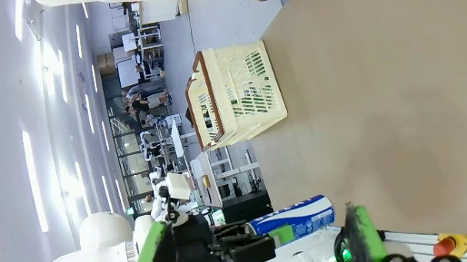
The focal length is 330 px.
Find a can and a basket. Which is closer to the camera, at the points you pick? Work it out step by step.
Can: pixel (296, 221), depth ≈ 45.7 cm
Basket: pixel (233, 96), depth ≈ 90.9 cm
Depths: 45.7 < 90.9
Answer: can
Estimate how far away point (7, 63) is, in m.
2.642
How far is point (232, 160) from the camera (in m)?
4.443
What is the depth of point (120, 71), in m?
5.241
